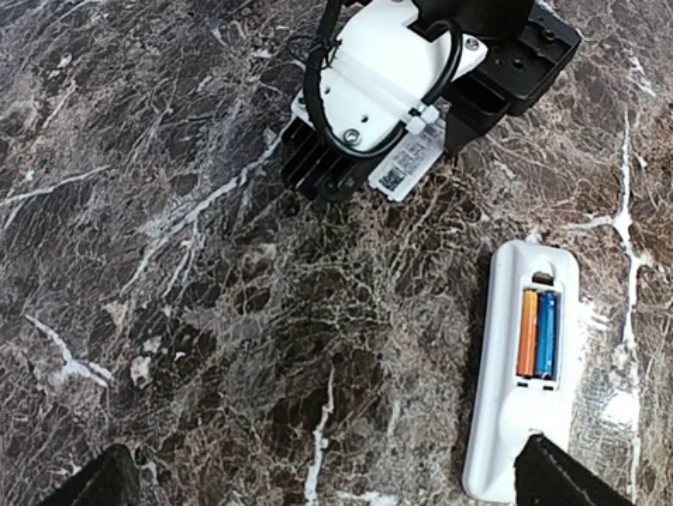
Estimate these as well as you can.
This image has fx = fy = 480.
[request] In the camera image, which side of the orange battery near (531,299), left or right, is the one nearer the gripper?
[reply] left
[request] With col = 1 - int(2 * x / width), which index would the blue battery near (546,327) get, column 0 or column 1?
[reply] column 0
